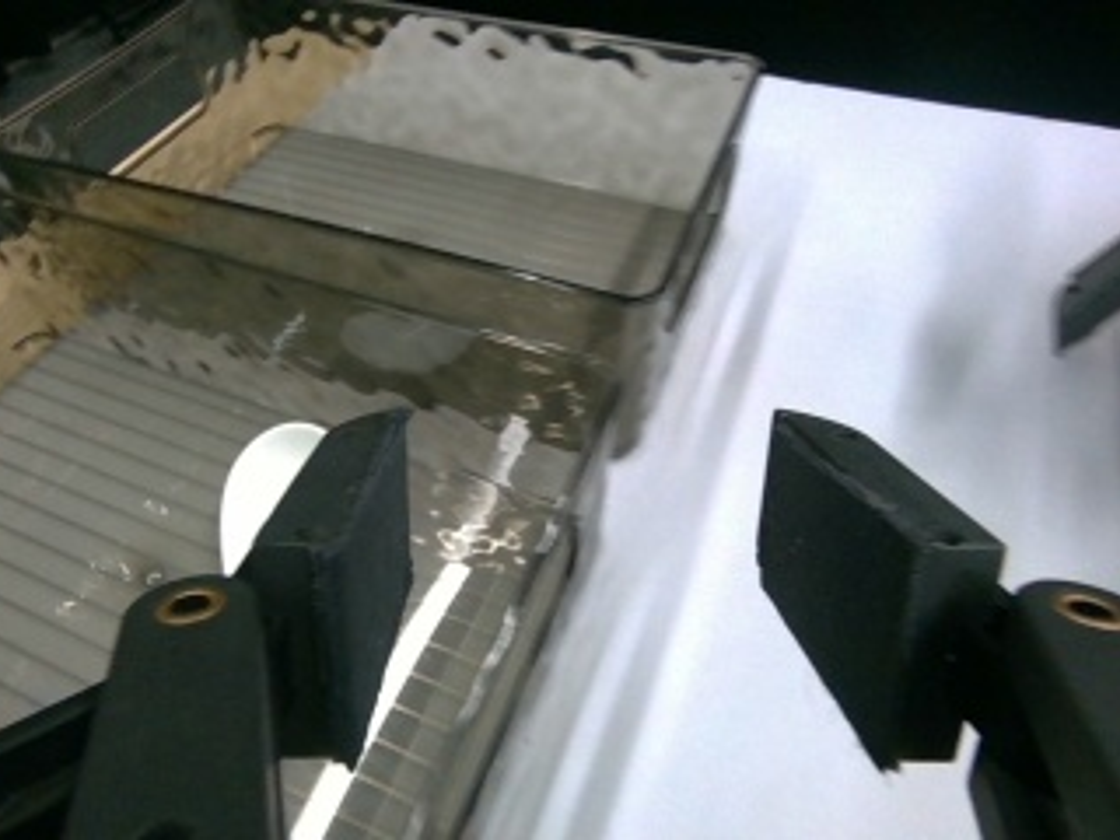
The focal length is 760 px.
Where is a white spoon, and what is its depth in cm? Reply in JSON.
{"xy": [278, 453], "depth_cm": 24.6}
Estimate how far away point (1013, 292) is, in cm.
31.5
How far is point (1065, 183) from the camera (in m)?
0.36
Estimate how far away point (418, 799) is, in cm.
20.2
